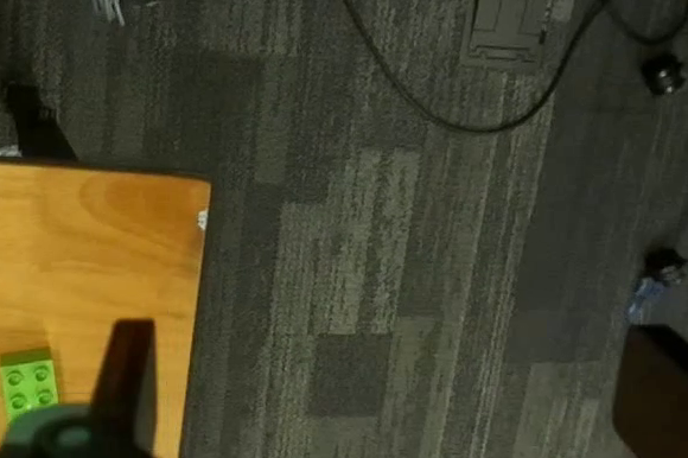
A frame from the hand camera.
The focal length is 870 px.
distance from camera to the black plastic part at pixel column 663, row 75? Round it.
161 centimeters
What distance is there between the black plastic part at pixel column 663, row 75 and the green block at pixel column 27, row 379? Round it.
147 centimeters
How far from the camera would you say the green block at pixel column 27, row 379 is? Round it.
53 centimeters
